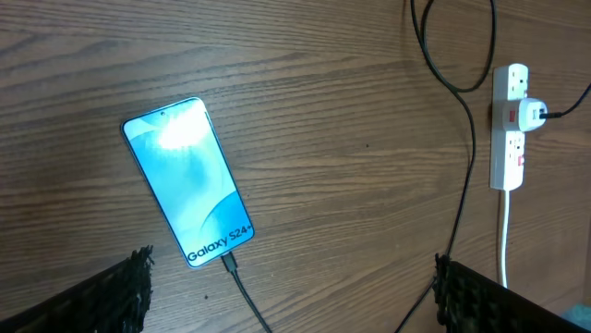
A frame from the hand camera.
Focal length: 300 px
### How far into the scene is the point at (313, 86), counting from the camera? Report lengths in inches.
Maybe 13.7 inches.

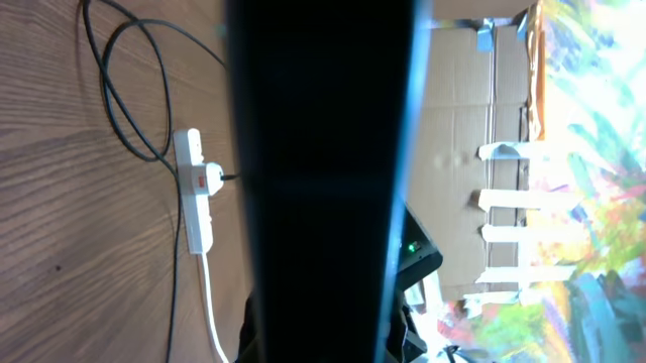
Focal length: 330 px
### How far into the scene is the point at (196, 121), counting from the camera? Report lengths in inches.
Maybe 24.1 inches.

